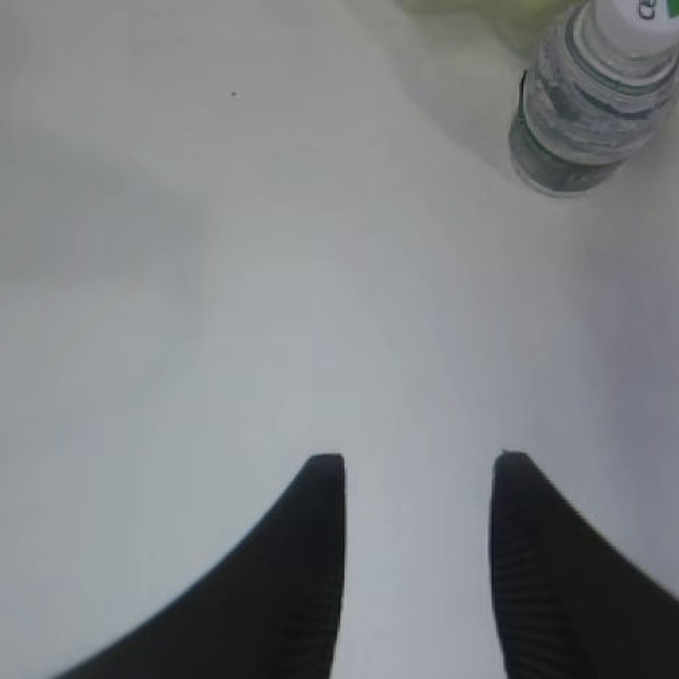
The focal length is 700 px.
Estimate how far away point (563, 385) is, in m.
0.384
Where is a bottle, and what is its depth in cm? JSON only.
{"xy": [601, 85], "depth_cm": 25.1}
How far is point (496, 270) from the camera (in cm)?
38.8
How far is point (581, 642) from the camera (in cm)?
6.8
